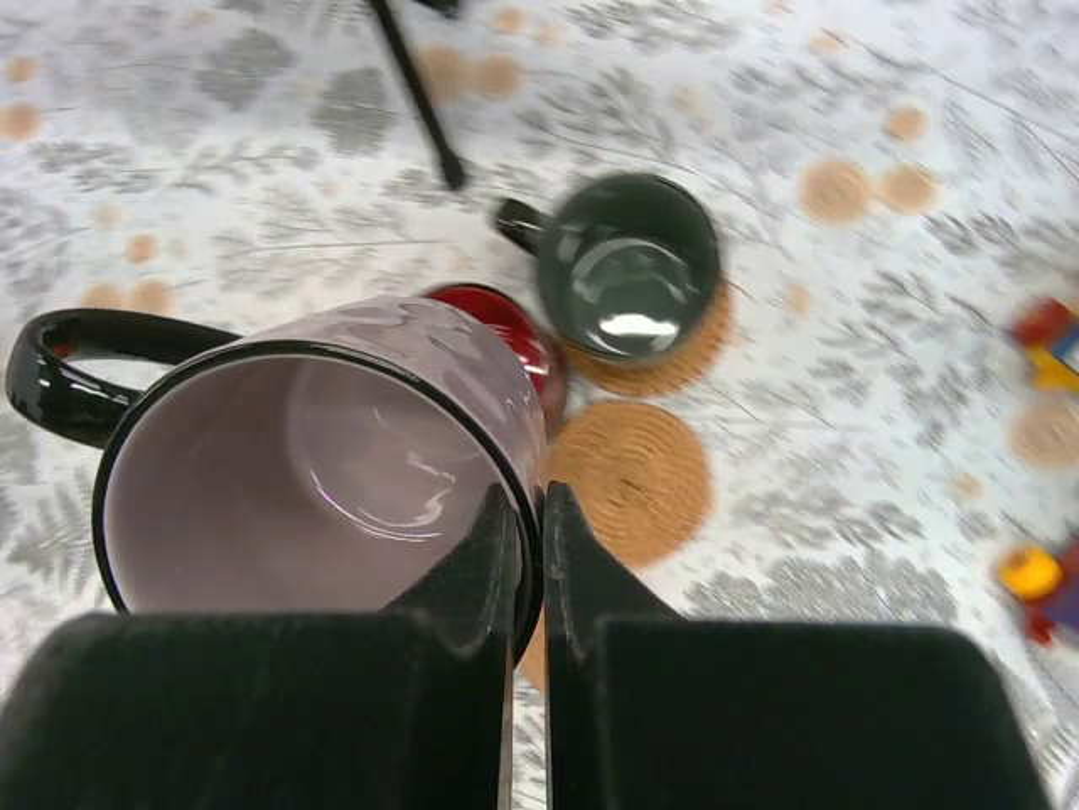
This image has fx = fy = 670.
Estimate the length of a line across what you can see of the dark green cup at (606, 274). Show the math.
True size ≈ 8.7 cm
Edge pixels: (540, 289), (719, 249)
Apparent size = sqrt((719 - 540)^2 + (289 - 249)^2) = 183 px
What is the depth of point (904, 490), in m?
0.38
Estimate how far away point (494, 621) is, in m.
0.07
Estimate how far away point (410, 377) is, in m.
0.12
